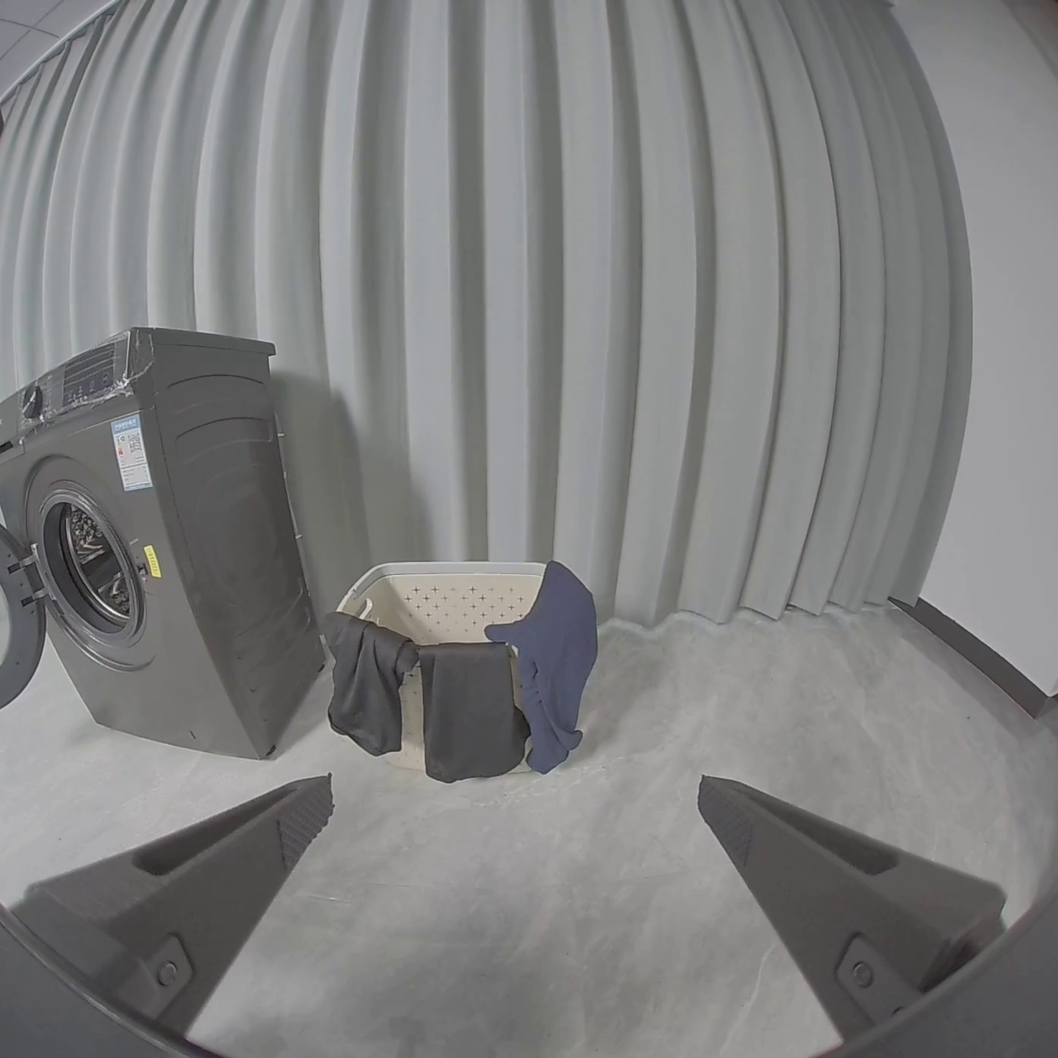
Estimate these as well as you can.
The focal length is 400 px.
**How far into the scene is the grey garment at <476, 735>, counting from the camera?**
606 millimeters

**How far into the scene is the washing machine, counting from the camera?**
504 millimeters

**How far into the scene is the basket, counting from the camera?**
843 millimeters

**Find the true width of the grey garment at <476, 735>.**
151 millimeters

